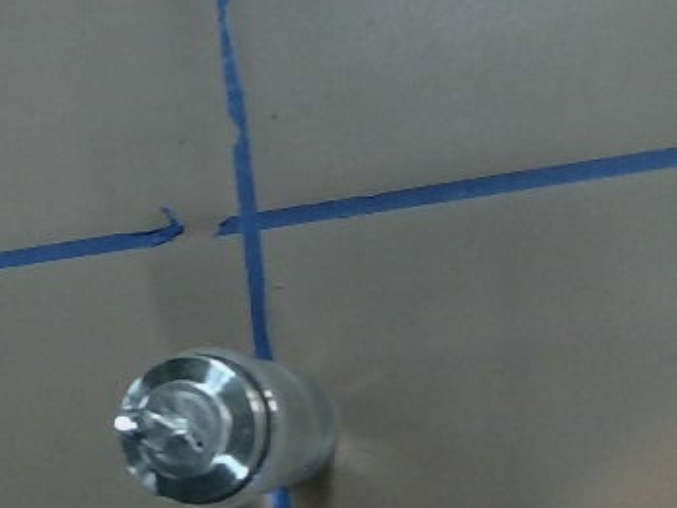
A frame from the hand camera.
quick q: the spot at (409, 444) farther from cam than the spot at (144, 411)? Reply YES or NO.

YES

